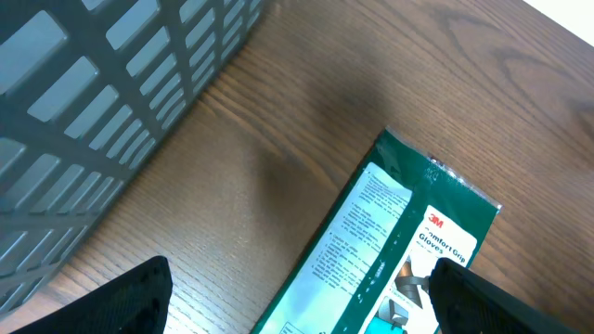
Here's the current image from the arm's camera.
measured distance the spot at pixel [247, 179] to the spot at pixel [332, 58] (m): 0.16
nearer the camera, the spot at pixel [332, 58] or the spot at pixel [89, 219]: spot at pixel [89, 219]
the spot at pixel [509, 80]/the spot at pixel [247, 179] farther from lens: spot at pixel [509, 80]
